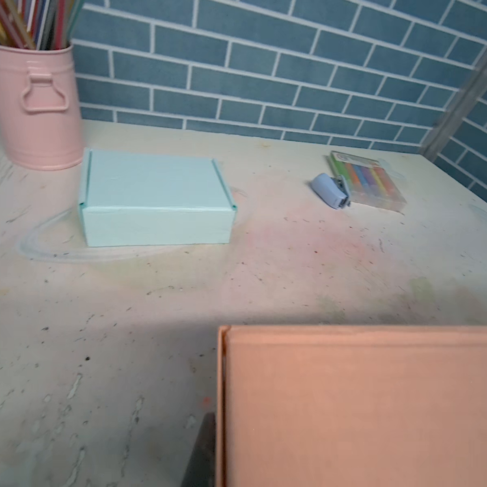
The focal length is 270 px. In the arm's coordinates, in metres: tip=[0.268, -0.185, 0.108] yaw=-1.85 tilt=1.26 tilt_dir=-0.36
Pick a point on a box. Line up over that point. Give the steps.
Box: at (151, 200)
Where the gripper would land: (221, 424)
Offset right in the image ≈ -0.056 m
Offset up in the image ≈ 0.207 m
Image right, in the arm's axes = (cos(yaw), sin(yaw)) = (cos(-1.85), sin(-1.85)) = (-0.276, -0.961)
Image up, in the arm's axes = (-sin(yaw), cos(yaw)) = (0.961, -0.276)
Move = offset right * image right + offset up * image up = -0.056 * (-0.276, -0.961) + 0.207 * (0.961, -0.276) = (0.214, -0.003) m
Goal = tip + move = (0.268, -0.185) + (0.214, -0.003) = (0.482, -0.188) m
Distance to move = sqrt(0.214^2 + (-0.003)^2) = 0.214 m
Already lined up (within 0.02 m)? 0.214 >= 0.02, so no
